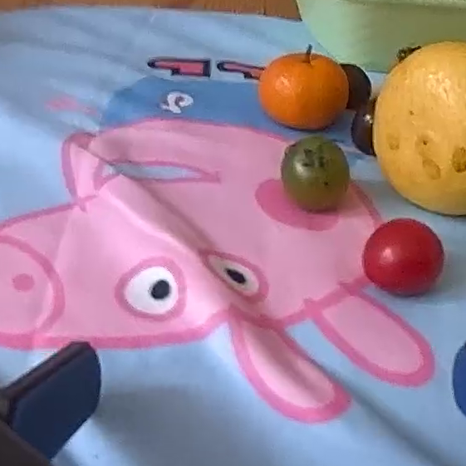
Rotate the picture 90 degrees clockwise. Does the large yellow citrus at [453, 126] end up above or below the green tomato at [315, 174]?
below

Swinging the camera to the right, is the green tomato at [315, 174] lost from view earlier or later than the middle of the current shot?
later

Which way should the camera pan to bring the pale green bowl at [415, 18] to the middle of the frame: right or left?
right

